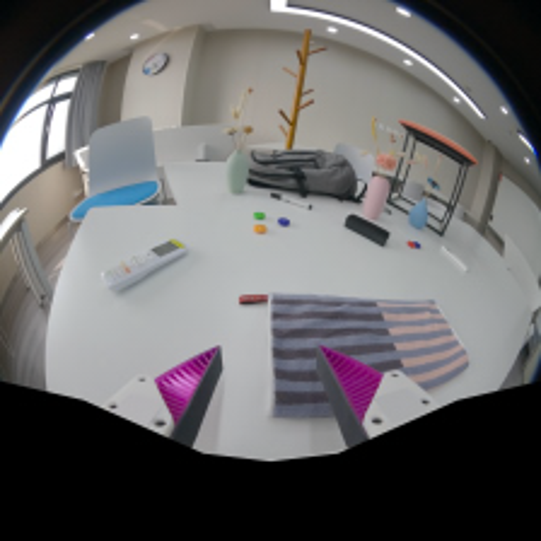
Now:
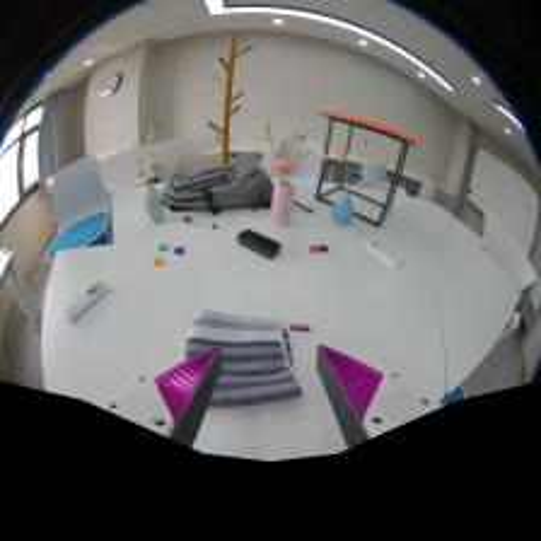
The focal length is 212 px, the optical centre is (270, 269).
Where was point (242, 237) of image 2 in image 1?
[349, 221]
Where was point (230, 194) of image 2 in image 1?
[322, 179]
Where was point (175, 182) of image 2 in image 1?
[256, 155]
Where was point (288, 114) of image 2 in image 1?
[335, 122]
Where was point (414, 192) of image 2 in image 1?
hidden
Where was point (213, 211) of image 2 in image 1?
[302, 193]
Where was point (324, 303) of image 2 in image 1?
[437, 292]
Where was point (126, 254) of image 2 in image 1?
[207, 217]
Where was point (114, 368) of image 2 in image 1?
[223, 369]
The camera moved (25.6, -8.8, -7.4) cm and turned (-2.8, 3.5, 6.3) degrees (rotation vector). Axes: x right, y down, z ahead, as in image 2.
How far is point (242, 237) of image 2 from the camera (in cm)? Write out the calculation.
Same point in image 1: (349, 221)
Lens distortion: too large to triangulate
Depth: about 61.9 cm
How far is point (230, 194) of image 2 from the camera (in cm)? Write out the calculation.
Same point in image 1: (322, 179)
Lens distortion: too large to triangulate
Depth: about 76.2 cm
